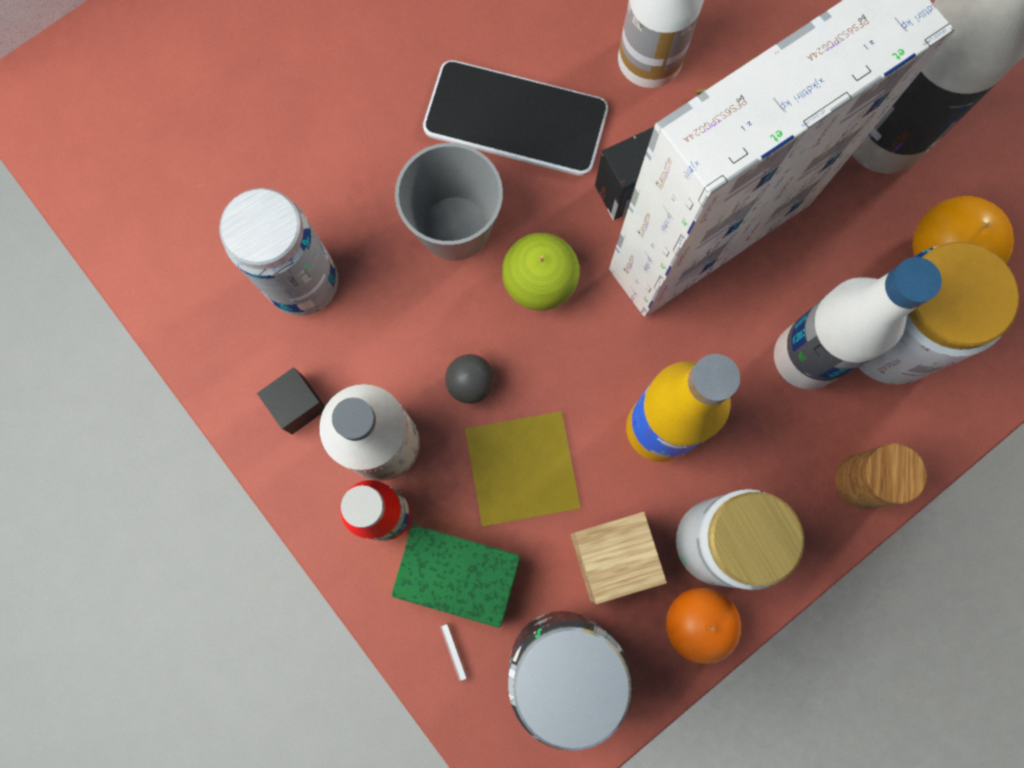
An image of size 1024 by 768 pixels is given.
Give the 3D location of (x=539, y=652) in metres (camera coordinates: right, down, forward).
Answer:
(0.019, 0.184, 0.639)

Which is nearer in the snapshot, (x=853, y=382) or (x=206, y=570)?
(x=853, y=382)

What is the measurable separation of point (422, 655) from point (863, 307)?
0.445 meters

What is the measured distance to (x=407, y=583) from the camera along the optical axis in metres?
0.756

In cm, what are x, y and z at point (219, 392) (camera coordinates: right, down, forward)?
(-25.8, 0.7, 82.2)

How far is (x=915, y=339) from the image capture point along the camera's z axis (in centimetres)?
70.4

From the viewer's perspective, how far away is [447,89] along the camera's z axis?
34.08 inches

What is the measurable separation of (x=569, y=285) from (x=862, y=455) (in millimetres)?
278

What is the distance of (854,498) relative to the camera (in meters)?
0.776

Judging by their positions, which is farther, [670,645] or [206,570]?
[206,570]

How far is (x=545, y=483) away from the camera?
2.638ft

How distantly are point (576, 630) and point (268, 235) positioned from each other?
36.4 centimetres

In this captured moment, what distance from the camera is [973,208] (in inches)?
30.61

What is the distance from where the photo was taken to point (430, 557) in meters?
0.760

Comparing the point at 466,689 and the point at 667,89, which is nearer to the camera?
the point at 466,689

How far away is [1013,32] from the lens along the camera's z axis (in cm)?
64.9

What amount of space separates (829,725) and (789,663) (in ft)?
0.360
